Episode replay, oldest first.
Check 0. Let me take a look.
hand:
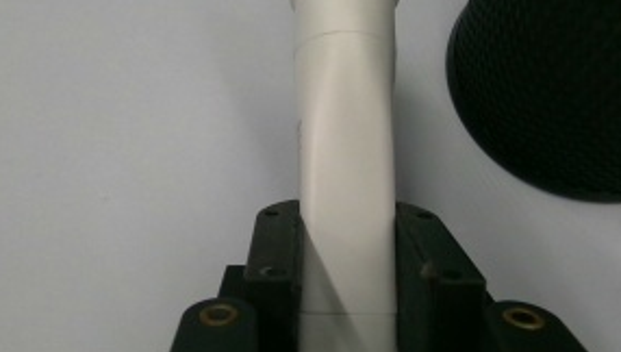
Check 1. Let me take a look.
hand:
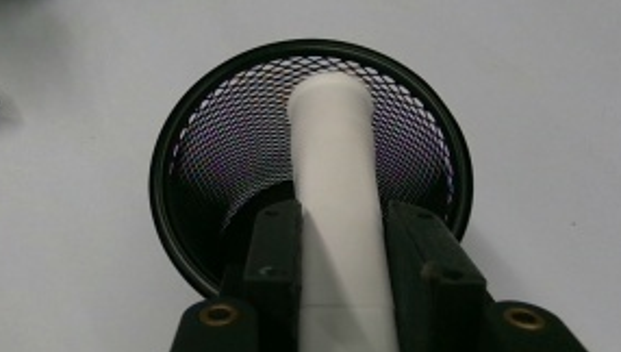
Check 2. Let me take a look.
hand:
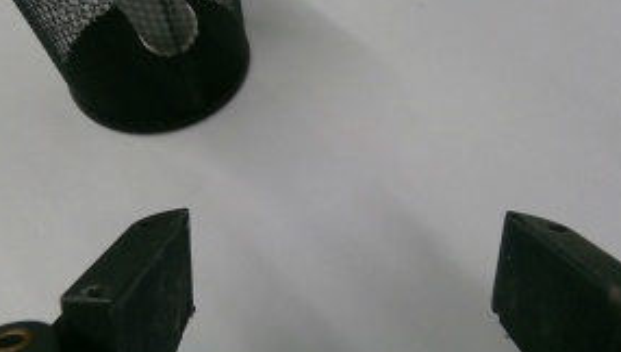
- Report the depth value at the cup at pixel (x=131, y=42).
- 16.9 centimetres
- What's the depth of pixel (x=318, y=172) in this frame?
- 19.2 centimetres
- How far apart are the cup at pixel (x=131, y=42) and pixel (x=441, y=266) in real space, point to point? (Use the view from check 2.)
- 13.8 centimetres
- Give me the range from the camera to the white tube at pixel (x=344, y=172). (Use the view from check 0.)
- 9.2 centimetres
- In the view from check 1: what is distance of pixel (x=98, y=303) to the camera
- 21.2 centimetres
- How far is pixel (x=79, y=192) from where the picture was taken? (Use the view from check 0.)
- 13.9 centimetres
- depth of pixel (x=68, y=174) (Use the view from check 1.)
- 24.0 centimetres
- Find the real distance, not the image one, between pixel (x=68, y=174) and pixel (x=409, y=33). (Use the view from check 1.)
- 20.6 centimetres
